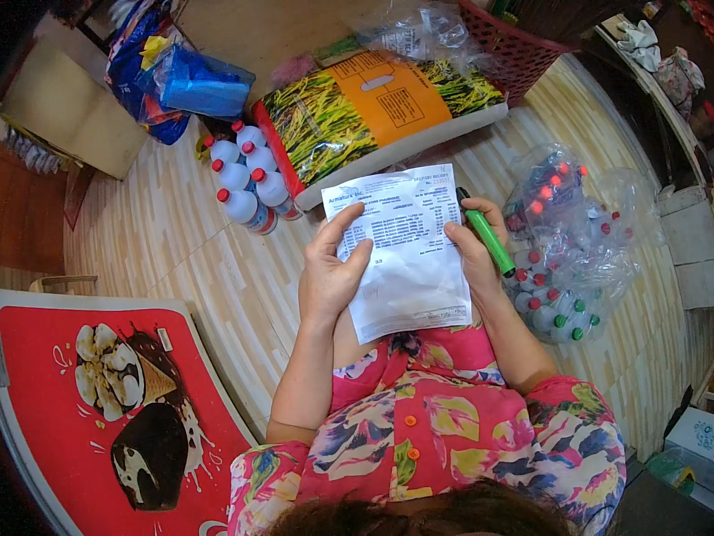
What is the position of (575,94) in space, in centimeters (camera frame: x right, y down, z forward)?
(94.9, -78.6, 73.3)

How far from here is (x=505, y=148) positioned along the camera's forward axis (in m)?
0.758

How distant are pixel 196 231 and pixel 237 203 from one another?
36.9cm

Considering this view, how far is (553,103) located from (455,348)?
1083mm

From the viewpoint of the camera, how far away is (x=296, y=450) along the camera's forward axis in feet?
0.908

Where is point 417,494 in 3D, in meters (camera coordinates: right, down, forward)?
(0.050, 0.207, 0.182)

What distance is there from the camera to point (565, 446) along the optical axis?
0.497ft

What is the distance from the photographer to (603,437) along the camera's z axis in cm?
13.6

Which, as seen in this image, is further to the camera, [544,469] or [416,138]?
[416,138]

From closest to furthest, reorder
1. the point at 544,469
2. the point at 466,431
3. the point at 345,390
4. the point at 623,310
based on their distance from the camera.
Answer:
the point at 544,469 < the point at 466,431 < the point at 345,390 < the point at 623,310

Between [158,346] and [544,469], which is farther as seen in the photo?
[158,346]

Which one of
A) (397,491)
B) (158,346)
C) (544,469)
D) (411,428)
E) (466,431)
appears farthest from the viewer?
(158,346)

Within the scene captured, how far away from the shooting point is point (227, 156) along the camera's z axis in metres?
0.659

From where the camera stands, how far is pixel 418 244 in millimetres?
339

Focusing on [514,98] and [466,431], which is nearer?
[466,431]

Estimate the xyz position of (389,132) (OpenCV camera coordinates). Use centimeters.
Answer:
(6.6, -29.8, 54.8)

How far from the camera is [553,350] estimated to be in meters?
0.672

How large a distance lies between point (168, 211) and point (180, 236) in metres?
0.142

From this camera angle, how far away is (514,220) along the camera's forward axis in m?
0.672

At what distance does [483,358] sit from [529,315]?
357mm

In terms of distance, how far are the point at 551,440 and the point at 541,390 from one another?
0.102m

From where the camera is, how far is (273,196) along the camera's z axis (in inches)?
24.45

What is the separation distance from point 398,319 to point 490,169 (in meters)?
0.646
